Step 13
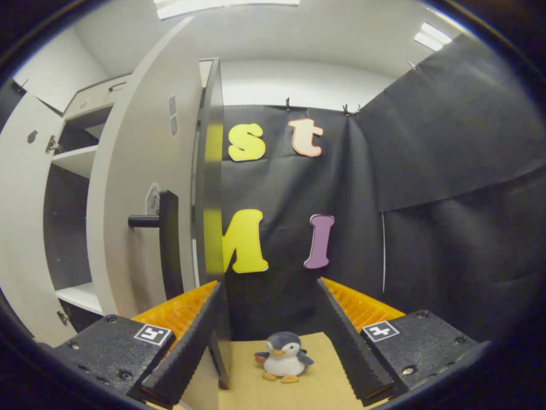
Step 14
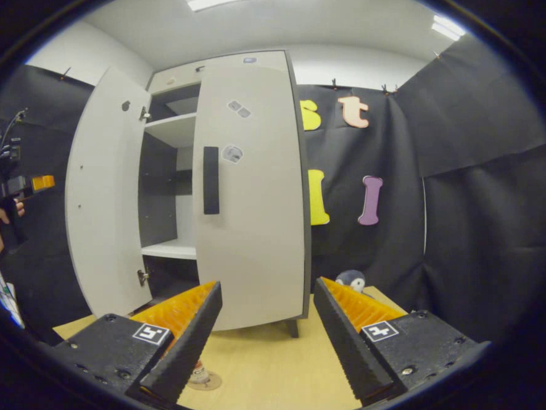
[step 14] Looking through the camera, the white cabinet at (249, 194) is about 43.0 centimeters away.
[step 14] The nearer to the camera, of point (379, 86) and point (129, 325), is point (129, 325).
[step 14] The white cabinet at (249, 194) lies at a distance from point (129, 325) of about 38.2 centimeters.
